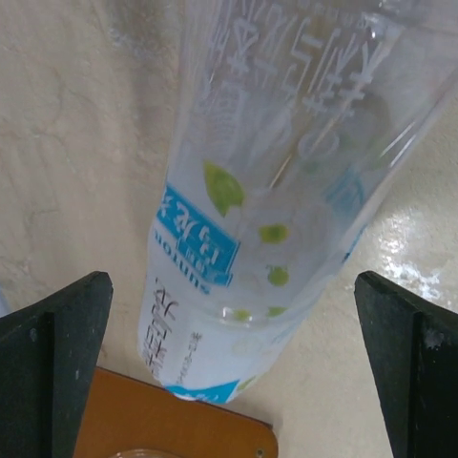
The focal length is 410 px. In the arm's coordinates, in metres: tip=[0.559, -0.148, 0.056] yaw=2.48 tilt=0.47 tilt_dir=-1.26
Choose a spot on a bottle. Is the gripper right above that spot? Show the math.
Bottle: pixel (321, 80)
Where the gripper would land: (233, 278)
Error right in the image: about 0.028 m
Error up in the image: about 0.079 m
Image right, in the arm's axes = (cos(yaw), sin(yaw)) = (cos(2.48), sin(2.48)) = (-0.789, 0.614)
Image up, in the arm's axes = (-sin(yaw), cos(yaw)) = (-0.614, -0.789)
Move = error right * image right + error up * image up = 0.028 * (-0.789, 0.614) + 0.079 * (-0.614, -0.789) = (-0.071, -0.045) m
Target = tip + move = (0.559, -0.148) + (-0.071, -0.045) = (0.488, -0.193) m
Length of the move = sqrt((-0.071)^2 + (-0.045)^2) = 0.084 m
Lined up (within 0.02 m)? 0.084 >= 0.02, so no
